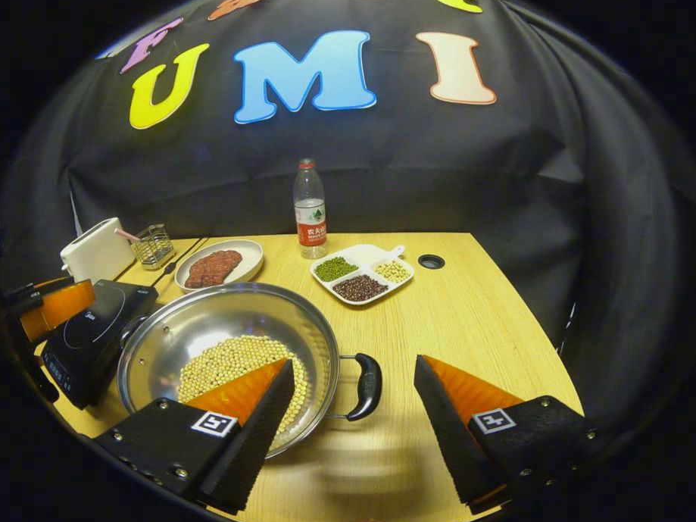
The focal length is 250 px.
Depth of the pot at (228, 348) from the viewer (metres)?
The depth is 0.284 m.

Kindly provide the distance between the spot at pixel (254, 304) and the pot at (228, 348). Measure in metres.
roughly 0.082 m

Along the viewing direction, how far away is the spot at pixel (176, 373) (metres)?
0.226 m or so.

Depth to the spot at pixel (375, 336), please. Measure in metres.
It's 0.317 m away.

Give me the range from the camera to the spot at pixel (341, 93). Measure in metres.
About 0.427 m.

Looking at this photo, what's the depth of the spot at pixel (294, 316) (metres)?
Approximately 0.297 m.

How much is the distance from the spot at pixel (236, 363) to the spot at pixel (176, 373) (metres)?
Roughly 0.093 m in a straight line.

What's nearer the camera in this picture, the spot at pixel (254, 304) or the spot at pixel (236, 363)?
The spot at pixel (236, 363), by the look of it.

